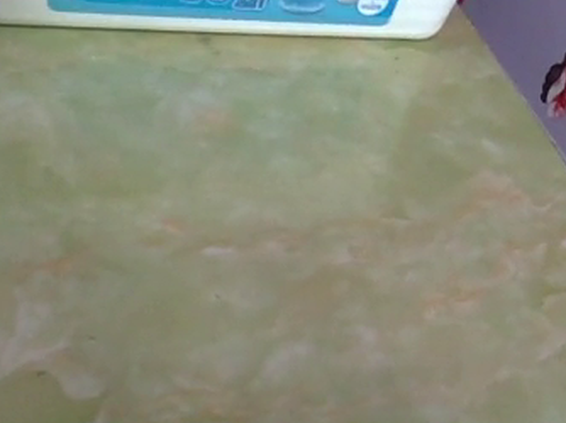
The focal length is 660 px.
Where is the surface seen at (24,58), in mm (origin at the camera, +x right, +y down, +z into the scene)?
(-121, -71, 327)

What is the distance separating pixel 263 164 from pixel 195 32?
0.101 m

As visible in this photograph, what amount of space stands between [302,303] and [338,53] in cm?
17.9

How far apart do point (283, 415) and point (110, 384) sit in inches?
2.36

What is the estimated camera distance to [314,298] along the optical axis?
10.53 inches

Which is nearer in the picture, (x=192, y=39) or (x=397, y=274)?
(x=397, y=274)

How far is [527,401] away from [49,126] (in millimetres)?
234

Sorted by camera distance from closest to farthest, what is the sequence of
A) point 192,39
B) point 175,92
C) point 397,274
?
1. point 397,274
2. point 175,92
3. point 192,39

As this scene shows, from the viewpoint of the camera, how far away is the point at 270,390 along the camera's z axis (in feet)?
0.775

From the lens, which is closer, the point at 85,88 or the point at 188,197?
the point at 188,197

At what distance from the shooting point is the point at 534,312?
11.29 inches

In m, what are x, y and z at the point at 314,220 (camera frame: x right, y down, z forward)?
(0.014, 0.004, 0.296)

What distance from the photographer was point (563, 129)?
0.456 meters

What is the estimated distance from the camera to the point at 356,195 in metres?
0.312

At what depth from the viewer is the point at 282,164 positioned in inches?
12.44

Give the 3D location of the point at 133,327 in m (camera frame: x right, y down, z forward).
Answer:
(-0.054, 0.042, 0.242)

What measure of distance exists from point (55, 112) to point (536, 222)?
0.236 m

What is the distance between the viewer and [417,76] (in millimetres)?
389

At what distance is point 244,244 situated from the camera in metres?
0.279

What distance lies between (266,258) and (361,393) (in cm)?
6.9

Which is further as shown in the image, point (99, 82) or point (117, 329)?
point (99, 82)

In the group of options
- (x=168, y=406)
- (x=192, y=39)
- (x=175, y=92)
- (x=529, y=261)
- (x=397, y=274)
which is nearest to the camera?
(x=168, y=406)

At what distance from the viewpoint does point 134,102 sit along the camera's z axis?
1.060ft
